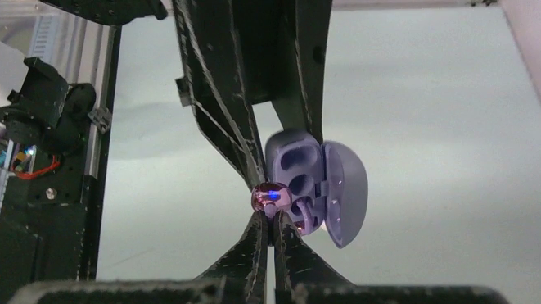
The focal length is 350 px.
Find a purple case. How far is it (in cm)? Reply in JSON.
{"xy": [322, 173], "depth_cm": 17.8}
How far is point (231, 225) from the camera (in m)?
0.492
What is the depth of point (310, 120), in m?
0.188
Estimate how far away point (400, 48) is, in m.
0.620
